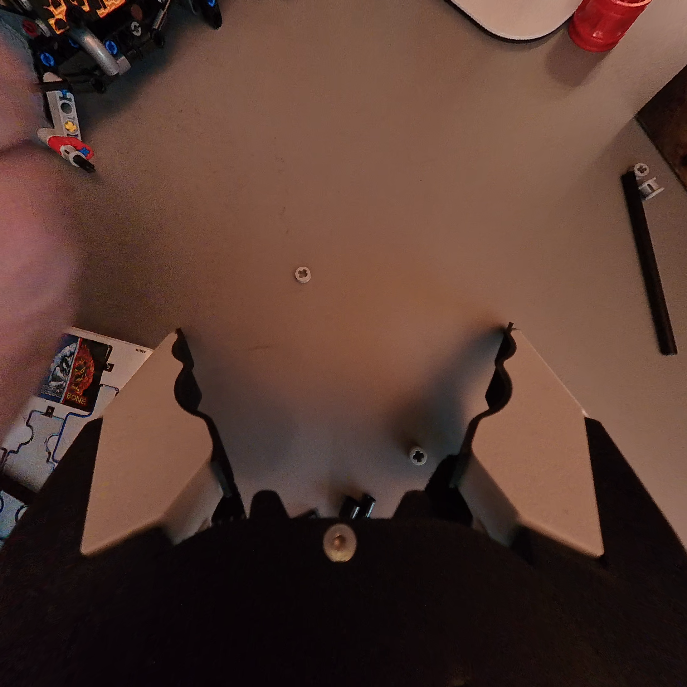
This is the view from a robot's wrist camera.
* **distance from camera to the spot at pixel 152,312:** 14 centimeters
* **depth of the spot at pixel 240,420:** 14 centimeters
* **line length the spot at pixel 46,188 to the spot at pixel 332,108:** 16 centimeters
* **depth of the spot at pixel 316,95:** 16 centimeters
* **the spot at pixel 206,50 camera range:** 17 centimeters
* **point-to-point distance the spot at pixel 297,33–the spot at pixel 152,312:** 18 centimeters
